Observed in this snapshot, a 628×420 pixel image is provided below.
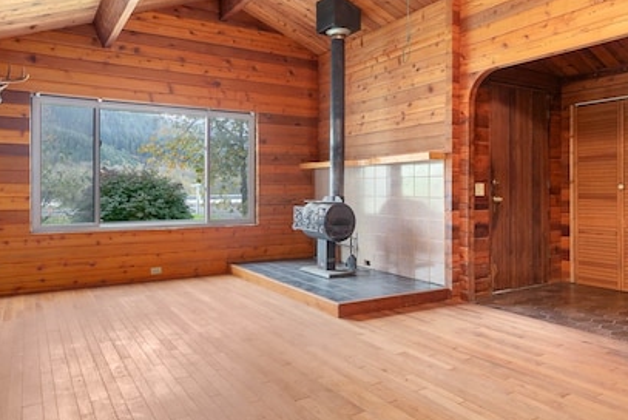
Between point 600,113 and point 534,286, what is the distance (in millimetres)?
2085

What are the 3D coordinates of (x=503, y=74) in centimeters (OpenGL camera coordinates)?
(207, 148, -518)

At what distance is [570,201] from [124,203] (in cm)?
528

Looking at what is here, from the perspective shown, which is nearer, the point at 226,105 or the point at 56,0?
the point at 56,0

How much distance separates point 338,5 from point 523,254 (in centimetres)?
342

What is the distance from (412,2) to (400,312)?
3179 millimetres

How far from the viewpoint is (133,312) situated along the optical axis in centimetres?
430

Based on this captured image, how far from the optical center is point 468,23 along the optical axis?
4.59 m

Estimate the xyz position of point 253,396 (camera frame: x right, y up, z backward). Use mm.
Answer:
(-321, -986, -2582)

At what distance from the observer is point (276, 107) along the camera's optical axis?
6.51 meters

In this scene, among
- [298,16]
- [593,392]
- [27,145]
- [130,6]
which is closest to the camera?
[593,392]

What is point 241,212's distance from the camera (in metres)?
6.39

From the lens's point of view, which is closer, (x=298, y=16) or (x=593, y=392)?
(x=593, y=392)

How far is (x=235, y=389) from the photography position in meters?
2.66

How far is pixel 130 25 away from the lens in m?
5.51

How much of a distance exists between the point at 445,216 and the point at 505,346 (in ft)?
5.55

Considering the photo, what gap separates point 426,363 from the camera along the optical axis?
305 cm

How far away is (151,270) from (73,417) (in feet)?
11.3

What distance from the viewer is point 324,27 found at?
206 inches

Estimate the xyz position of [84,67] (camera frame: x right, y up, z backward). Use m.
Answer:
(-2.59, 1.61, -5.29)

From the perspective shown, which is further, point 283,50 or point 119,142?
point 283,50

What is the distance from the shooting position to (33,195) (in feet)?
16.7

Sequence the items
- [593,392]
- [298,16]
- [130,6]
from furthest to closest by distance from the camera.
[298,16] > [130,6] > [593,392]
